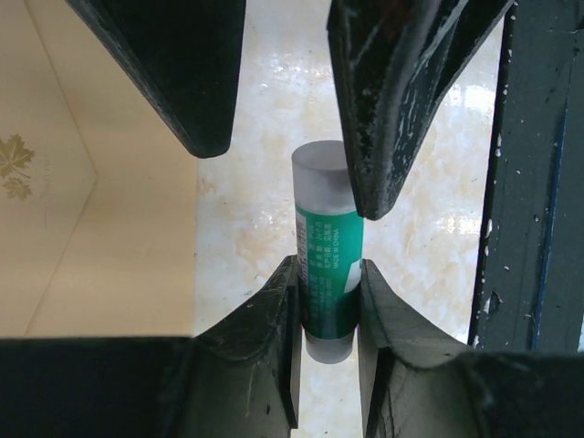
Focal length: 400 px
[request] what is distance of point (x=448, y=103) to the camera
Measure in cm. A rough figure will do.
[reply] around 27 centimeters
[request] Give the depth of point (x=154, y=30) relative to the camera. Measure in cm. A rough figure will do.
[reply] around 8 centimeters
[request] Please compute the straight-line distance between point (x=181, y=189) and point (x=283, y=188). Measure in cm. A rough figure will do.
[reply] around 6 centimeters
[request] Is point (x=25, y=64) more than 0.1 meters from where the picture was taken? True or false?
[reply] true
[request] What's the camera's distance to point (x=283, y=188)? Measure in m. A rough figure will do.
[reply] around 0.25 meters
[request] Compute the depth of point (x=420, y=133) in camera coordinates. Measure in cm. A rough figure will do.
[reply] around 8 centimeters
